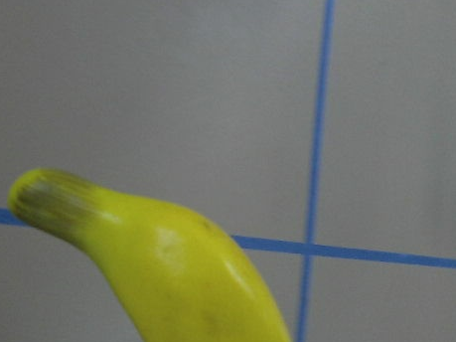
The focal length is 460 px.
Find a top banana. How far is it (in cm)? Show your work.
Position in the image: (203, 309)
Endpoints: (129, 315), (227, 235)
Apparent size = √((227 − 129)² + (315 − 235)²) = 127 px
Physical size ≈ 3.7 cm
Distance = focal length × physical size / apparent size = 460 × 3.7 / 127 = 13.4 cm
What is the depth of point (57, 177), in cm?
15.5
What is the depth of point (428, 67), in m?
0.48
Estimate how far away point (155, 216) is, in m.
0.14
